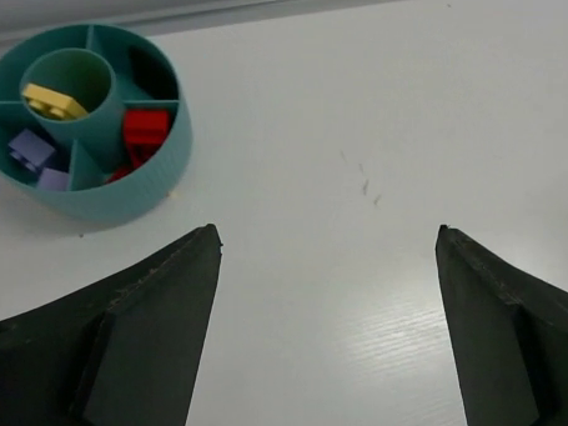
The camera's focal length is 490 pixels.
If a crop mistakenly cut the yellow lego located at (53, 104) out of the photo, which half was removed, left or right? Left.
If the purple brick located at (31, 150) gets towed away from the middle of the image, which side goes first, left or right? Left.
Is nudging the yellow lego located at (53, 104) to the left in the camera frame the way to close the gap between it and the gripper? No.
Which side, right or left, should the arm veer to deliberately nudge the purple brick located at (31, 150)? Left.
